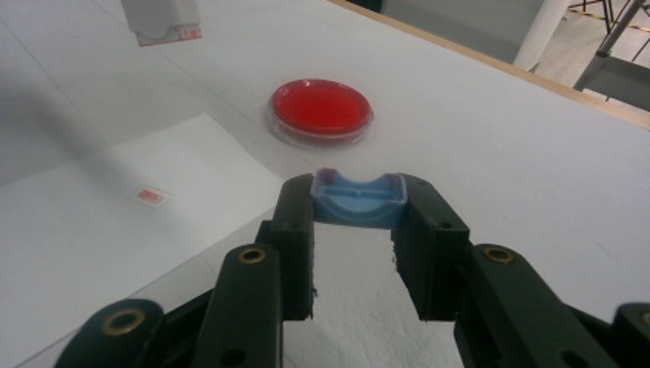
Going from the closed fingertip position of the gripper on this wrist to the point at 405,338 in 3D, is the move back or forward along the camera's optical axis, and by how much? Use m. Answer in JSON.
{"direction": "forward", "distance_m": 0.032}

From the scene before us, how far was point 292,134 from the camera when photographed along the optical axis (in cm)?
23.5

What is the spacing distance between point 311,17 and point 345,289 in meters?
0.39

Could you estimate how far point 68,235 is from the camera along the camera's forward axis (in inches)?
6.37

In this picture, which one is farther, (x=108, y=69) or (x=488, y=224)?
(x=108, y=69)

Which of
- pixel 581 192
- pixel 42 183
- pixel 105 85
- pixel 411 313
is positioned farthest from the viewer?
pixel 105 85

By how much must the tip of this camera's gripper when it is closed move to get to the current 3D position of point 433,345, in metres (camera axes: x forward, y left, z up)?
(0.031, -0.038, -0.064)

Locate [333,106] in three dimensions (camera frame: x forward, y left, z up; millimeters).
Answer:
(255, -7, 59)

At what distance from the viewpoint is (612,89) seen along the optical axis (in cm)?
130.6

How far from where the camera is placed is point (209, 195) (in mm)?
192

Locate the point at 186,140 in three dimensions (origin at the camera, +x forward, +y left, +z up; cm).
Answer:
(22.6, 9.4, 2.9)

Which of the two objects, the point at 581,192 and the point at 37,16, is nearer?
the point at 581,192

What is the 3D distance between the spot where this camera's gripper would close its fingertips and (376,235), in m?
0.08

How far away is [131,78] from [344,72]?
0.19m

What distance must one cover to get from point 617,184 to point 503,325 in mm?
276

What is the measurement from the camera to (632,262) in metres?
0.19

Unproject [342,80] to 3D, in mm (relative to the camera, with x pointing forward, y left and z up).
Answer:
(319, -17, 98)

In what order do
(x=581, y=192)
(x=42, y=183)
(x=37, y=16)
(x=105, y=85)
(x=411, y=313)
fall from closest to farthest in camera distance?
1. (x=411, y=313)
2. (x=42, y=183)
3. (x=581, y=192)
4. (x=105, y=85)
5. (x=37, y=16)

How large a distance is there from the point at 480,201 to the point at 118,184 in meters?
0.22

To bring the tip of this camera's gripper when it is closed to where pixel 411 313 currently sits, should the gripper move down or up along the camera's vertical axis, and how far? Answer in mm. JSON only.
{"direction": "down", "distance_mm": 54}

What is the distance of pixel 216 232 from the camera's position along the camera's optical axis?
0.570 ft

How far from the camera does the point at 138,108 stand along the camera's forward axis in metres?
0.25

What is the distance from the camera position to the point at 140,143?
21.8 centimetres

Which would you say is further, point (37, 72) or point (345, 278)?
point (37, 72)

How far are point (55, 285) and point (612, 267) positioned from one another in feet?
0.93

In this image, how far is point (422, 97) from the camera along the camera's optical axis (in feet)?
1.02

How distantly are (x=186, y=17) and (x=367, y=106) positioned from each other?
0.507 ft
